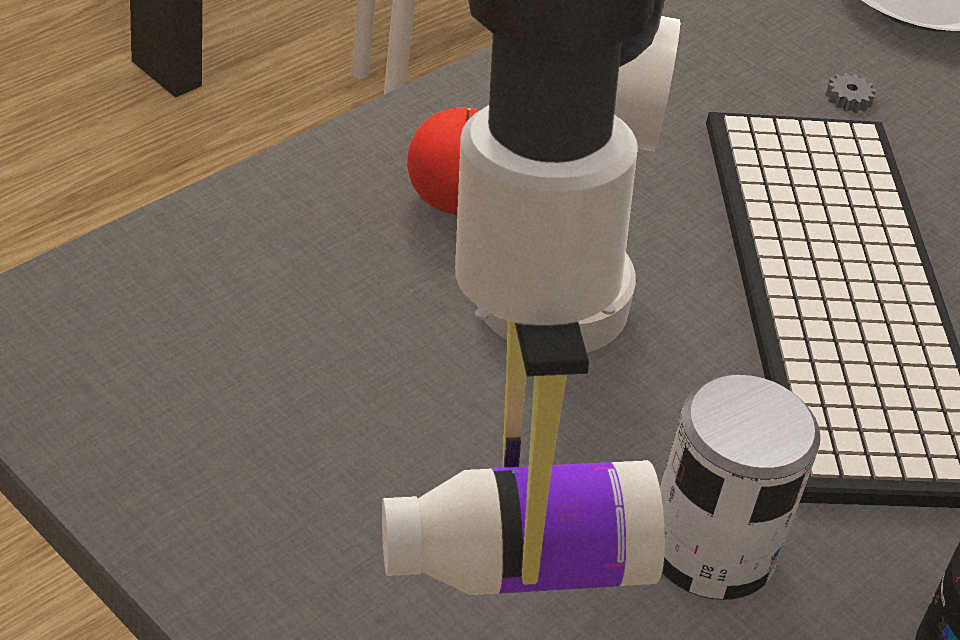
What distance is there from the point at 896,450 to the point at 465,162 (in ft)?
1.85

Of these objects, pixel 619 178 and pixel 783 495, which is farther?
pixel 783 495

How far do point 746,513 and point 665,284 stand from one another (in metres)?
0.27

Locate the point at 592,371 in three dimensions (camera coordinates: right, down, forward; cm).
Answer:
(7.0, 3.2, 111.0)

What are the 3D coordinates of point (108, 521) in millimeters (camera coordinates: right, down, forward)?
(-204, 110, 984)

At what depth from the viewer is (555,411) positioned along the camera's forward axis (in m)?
0.61

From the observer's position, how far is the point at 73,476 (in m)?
1.00

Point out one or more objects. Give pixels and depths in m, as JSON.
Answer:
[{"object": "keyboard", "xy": [845, 303], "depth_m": 1.157}, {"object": "gear", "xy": [850, 92], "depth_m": 1.339}]

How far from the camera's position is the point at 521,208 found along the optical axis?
0.57m

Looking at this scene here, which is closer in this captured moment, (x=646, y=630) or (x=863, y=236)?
(x=646, y=630)

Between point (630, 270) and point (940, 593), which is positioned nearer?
point (940, 593)

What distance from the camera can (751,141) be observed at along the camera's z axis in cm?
127.0

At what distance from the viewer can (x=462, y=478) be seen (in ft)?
2.27

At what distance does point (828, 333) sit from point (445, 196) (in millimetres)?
260

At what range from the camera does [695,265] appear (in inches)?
46.97

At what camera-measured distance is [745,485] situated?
3.025 feet

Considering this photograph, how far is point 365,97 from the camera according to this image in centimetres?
277.7

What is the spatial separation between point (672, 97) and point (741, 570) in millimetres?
464
